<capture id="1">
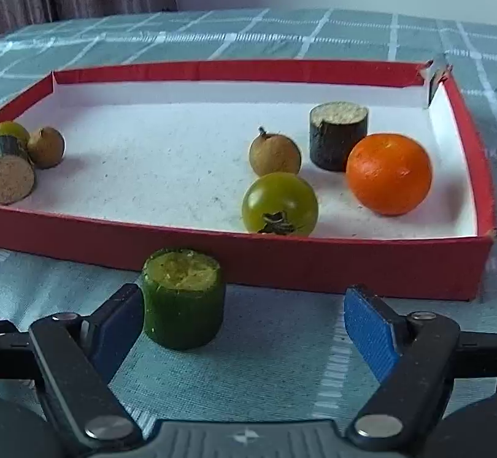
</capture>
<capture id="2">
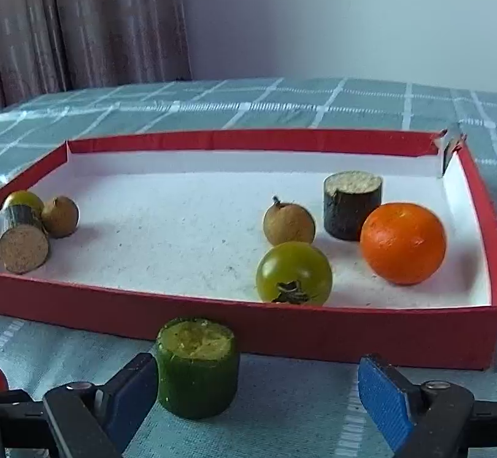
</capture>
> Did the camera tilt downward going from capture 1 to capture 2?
no
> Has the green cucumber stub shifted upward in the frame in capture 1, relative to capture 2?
yes
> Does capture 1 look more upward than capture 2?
no
